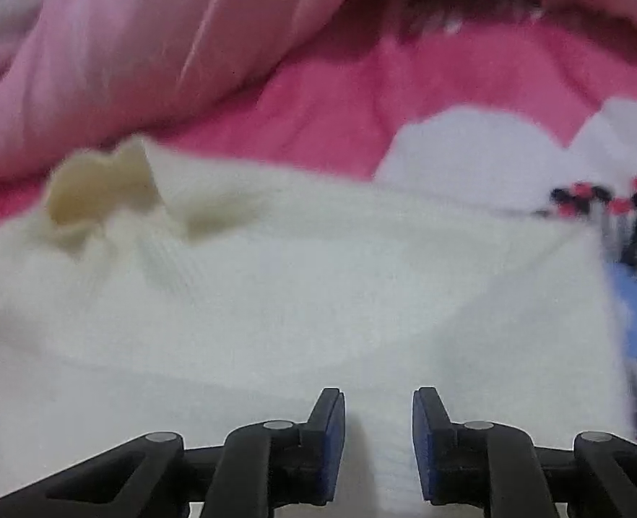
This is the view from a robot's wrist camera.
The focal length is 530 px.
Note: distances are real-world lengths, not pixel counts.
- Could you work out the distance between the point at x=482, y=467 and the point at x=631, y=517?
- Around 1.3 inches, point to point.
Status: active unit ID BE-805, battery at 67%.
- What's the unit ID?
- The unit ID is BE-805.
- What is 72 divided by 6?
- It's 12
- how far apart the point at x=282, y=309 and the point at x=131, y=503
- roughly 6.2 inches
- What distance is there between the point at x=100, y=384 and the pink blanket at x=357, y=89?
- They're about 8.3 inches apart.
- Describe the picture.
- Two black gripper jaws are held apart in front of a cream-coloured cloth, with pink fabric and a colourful print behind it.
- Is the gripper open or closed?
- Open
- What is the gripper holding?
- Nothing between its jaws
